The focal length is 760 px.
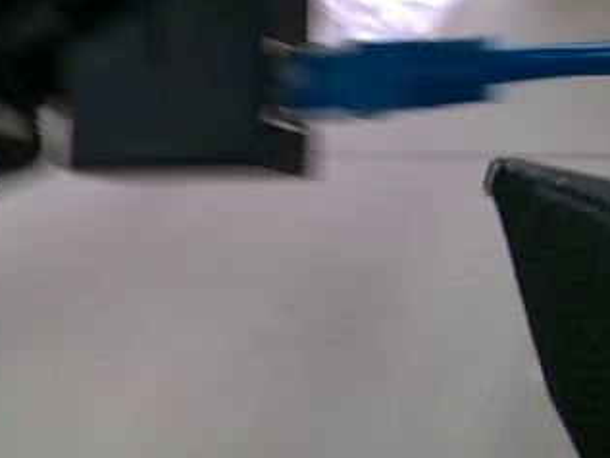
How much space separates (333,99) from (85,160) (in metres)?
0.049

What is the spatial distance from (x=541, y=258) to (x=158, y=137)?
0.234 ft

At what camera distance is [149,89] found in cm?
13.7

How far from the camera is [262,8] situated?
133mm

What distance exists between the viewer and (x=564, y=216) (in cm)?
8.9

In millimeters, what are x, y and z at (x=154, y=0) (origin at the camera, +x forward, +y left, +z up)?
(135, 27, 42)

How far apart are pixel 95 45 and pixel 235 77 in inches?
1.14

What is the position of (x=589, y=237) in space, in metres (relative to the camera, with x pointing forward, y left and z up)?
(0.084, -0.029, -0.001)

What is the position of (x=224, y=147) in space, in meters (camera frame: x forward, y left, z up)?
(0.134, 0.014, 0.015)

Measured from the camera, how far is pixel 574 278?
0.087 m

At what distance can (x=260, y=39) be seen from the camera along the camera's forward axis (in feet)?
0.438

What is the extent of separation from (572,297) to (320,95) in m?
0.054

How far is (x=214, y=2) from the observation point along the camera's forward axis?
133mm

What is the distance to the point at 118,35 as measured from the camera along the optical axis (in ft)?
0.450

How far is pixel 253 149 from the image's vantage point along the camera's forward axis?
133 mm

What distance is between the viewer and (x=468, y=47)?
11.6cm
